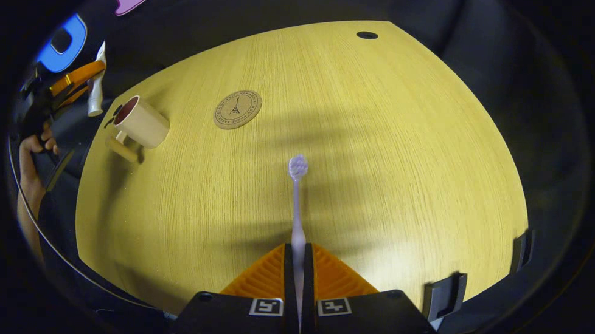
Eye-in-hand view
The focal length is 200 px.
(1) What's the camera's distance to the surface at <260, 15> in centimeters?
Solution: 36.4
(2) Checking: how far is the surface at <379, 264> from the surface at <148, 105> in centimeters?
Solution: 45.1
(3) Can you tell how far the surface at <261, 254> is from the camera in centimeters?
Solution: 20.7
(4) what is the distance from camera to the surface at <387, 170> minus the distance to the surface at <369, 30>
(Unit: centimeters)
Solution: -15.3
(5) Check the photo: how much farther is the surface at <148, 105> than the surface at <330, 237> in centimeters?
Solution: 6.4
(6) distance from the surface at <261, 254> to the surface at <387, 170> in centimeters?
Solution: 19.1
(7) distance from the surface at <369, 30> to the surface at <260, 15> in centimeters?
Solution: 30.1
